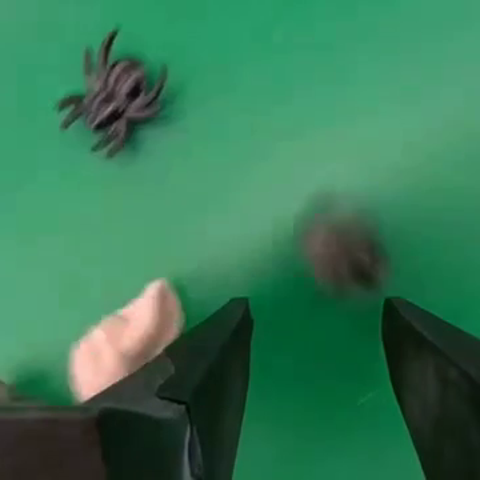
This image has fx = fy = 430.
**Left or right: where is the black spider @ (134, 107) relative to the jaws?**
left

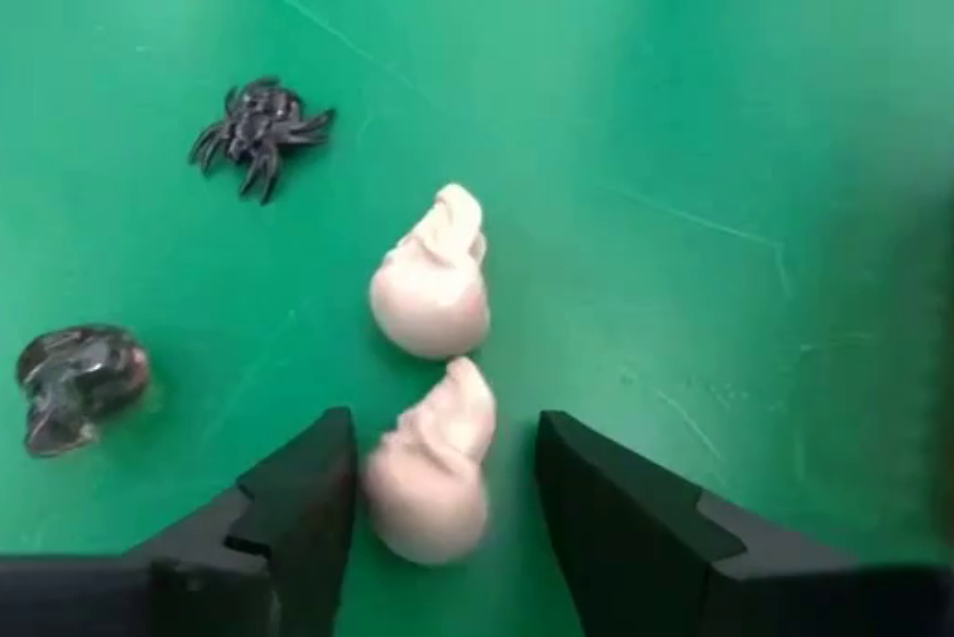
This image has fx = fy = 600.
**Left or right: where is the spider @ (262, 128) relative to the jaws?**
left

